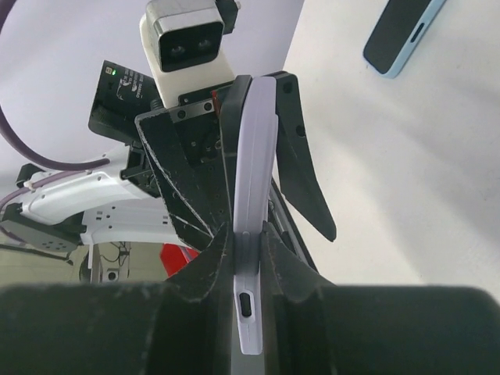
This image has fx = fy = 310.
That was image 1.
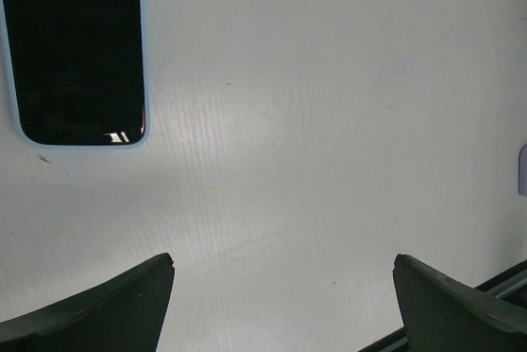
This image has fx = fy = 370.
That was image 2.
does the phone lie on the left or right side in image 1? Right
